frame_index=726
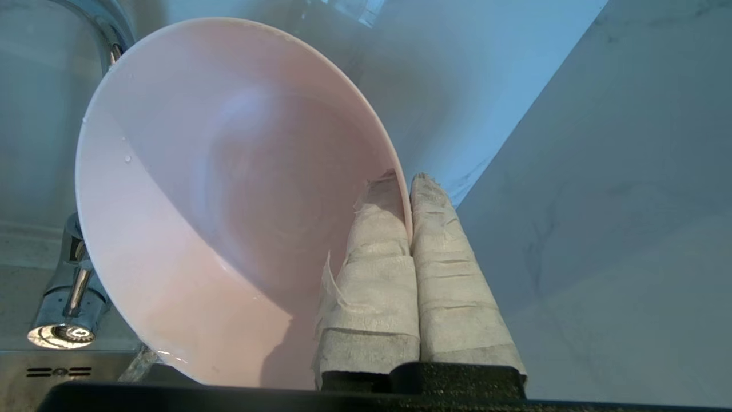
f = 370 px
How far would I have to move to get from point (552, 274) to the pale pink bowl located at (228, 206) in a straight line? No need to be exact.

0.40 meters

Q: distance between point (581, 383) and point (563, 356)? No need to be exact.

0.03 meters

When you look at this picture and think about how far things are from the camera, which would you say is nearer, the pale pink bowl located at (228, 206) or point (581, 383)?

The pale pink bowl located at (228, 206)

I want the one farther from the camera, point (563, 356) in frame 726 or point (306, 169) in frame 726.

Point (563, 356) in frame 726

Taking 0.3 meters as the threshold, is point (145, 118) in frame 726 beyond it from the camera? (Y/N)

N

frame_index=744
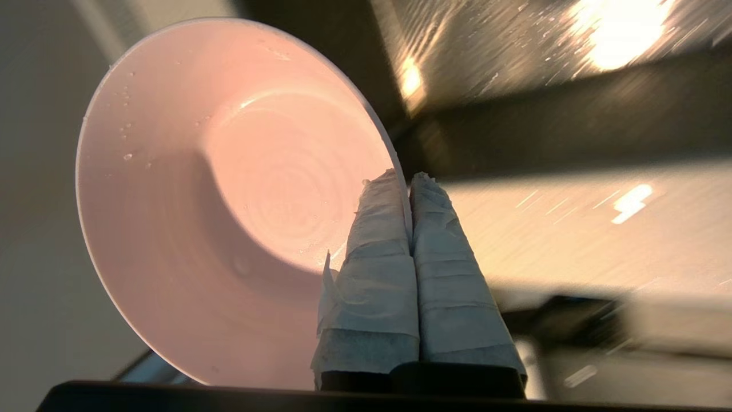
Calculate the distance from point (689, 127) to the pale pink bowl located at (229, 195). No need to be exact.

0.31 meters

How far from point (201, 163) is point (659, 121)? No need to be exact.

0.32 meters

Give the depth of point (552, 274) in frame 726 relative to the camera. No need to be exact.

0.43 meters

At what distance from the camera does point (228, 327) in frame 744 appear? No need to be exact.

0.15 meters

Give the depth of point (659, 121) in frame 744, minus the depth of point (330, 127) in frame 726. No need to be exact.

0.13 meters

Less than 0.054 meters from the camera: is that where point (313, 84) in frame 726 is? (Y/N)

N

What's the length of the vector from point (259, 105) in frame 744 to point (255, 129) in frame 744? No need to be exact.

0.01 meters

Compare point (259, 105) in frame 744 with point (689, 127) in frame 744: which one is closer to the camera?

Point (259, 105) in frame 744

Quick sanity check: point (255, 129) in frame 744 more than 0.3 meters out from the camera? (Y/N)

N

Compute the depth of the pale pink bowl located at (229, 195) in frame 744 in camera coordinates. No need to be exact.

0.16 meters

